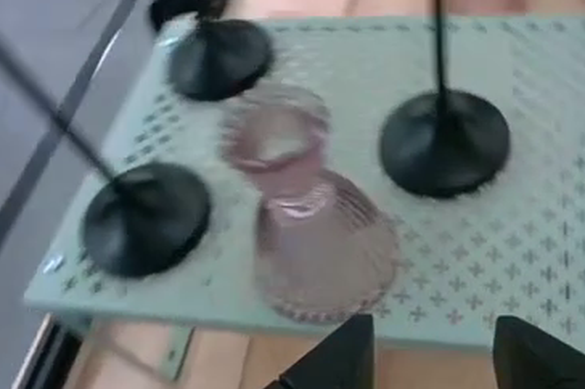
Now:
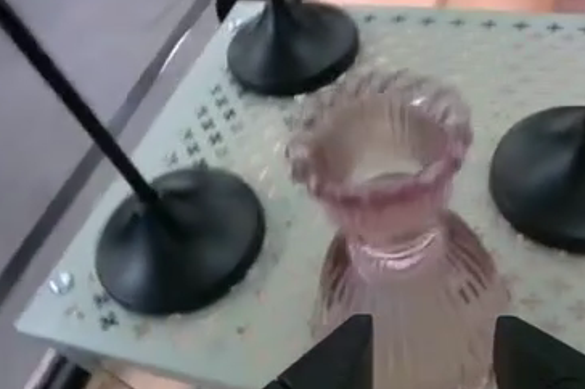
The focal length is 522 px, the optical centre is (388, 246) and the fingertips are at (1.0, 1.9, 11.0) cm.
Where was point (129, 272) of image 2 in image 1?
[110, 247]
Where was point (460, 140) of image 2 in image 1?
[320, 127]
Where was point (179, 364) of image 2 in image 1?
[157, 310]
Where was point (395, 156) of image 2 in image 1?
[290, 142]
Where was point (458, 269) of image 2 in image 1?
[346, 213]
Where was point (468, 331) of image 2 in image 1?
[358, 256]
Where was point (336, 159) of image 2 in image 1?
[253, 148]
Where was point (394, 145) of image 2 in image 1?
[289, 136]
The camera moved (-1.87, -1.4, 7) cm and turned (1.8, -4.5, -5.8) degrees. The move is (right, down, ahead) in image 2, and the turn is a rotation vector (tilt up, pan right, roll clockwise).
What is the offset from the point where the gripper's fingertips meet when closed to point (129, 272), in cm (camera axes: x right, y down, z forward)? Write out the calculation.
Same point in image 1: (110, 247)
Lens distortion: small
Corrected for the turn = (110, 247) rotated by (-1.8, 4.5, 5.8) degrees = (161, 238)
Disparity in y = 238 − 272 = -34 px
Pixels from centre = 238 − 246 = -8 px
Depth = (focal length × move down − pixels from centre × move ahead) ÷ disparity = (522 × (-1.4) − (-8) × 7) ÷ (-34) = (-730.8 − (-56)) ÷ (-34) = -674.8 ÷ (-34) = 19.8 cm
Right of the camera = (x − centre x) × depth ÷ focal length = (129 − 388) × 19.8 ÷ 522 = -9.8 cm
Down from the camera = (y − centre y) × depth ÷ focal length = (272 − 246) × 19.8 ÷ 522 = 1.0 cm
From the fingertips = (right, down, depth) − fingertips = (-9.8, 1.0, 19.8) − (1.0, 1.9, 11.0) = (-10.8, -0.9, 8.8) cm
Between the fingers? no
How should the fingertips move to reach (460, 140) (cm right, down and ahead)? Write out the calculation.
Same point in image 1: (320, 127)
Lens distortion: small
Corrected for the turn = (320, 127) rotated by (-1.8, 4.5, 5.8) degrees = (373, 141)
Disparity in x = 373 − 460 = -87 px
Pixels from centre = 373 − 388 = -15 px
Depth = (focal length × move right − pixels from centre × move ahead) ÷ disparity = (522 × (-1.87) − (-15) × 7) ÷ (-87) = (-976.14 − (-105)) ÷ (-87) = -871.14 ÷ (-87) = 10.0 cm
Right of the camera = (x − centre x) × depth ÷ focal length = (460 − 388) × 10.0 ÷ 522 = 1.4 cm
Down from the camera = (y − centre y) × depth ÷ focal length = (140 − 246) × 10.0 ÷ 522 = -2.0 cm
From the fingertips = (right, down, depth) − fingertips = (1.4, -2.0, 10.0) − (1.0, 1.9, 11.0) = (0.4, -3.9, -1.0) cm
Between the fingers? no
